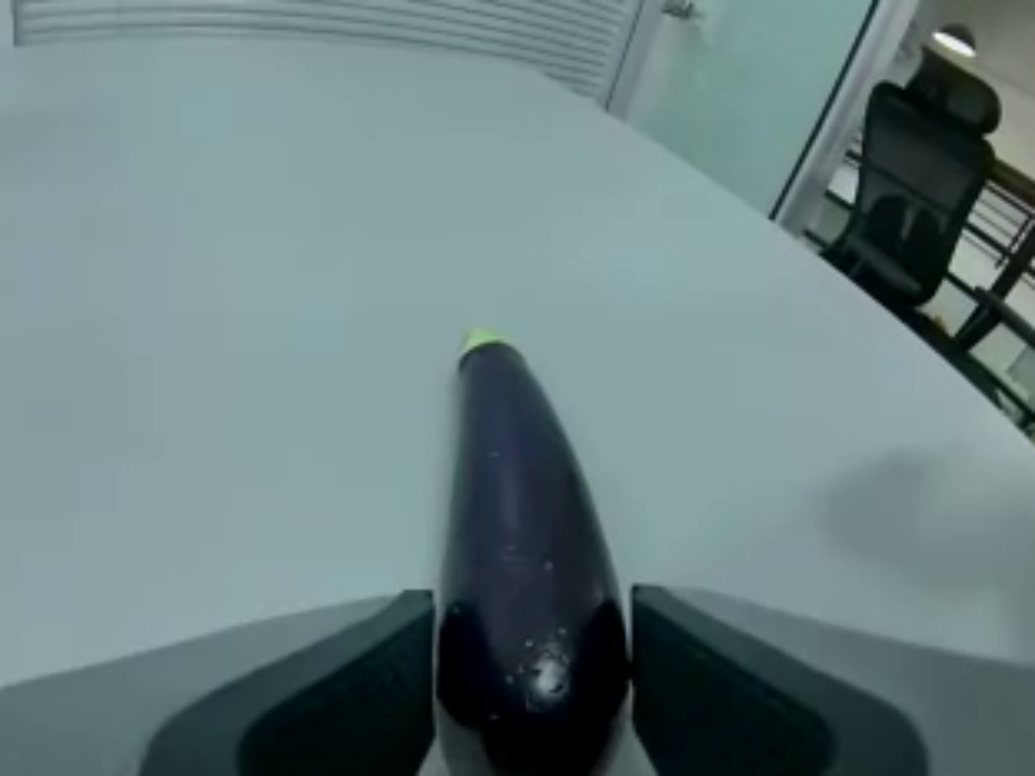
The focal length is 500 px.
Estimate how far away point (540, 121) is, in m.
0.552
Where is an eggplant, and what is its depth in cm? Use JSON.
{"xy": [527, 561], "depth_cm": 10.0}
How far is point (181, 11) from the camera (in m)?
0.569
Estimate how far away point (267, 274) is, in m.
0.226
